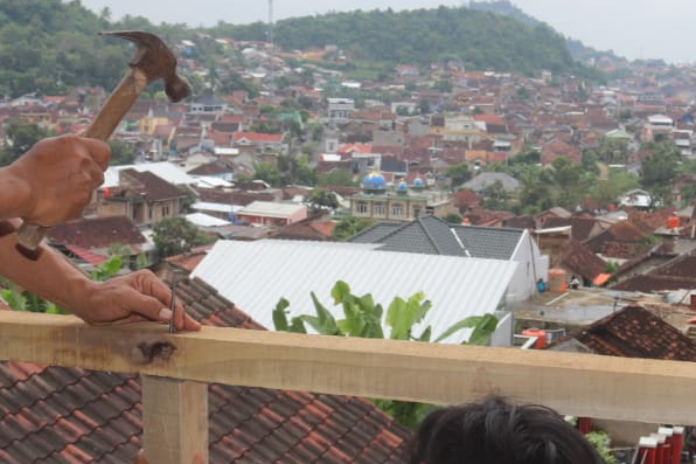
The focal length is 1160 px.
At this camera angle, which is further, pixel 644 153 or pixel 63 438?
pixel 644 153

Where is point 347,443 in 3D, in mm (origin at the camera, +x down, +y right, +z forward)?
(1144, -4, 6269)

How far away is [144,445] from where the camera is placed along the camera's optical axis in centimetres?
147

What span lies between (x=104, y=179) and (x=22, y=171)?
156 mm

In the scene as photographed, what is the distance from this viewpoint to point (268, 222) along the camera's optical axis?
46885 millimetres

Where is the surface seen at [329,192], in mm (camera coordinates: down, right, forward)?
(-1950, -895, 56896)

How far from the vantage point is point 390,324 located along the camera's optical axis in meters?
7.59

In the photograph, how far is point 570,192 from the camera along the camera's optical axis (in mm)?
60812

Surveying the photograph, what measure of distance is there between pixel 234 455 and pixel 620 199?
2290 inches

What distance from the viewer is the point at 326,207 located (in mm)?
53895

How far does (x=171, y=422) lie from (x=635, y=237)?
1783 inches

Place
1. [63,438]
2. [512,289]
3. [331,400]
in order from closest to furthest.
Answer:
[63,438] < [331,400] < [512,289]

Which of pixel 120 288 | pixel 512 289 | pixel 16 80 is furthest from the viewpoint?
pixel 16 80

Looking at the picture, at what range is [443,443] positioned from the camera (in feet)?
4.08

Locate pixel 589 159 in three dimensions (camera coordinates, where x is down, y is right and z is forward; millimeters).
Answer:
(-4692, 15619, 75351)

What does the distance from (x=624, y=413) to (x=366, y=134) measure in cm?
7812

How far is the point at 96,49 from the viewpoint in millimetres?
24959

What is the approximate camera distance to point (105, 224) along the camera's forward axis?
38359mm

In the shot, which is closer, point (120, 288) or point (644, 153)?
point (120, 288)

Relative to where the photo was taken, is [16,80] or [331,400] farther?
[16,80]

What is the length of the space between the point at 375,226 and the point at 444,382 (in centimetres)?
3327

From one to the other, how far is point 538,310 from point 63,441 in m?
21.0

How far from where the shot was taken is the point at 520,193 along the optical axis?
194 ft
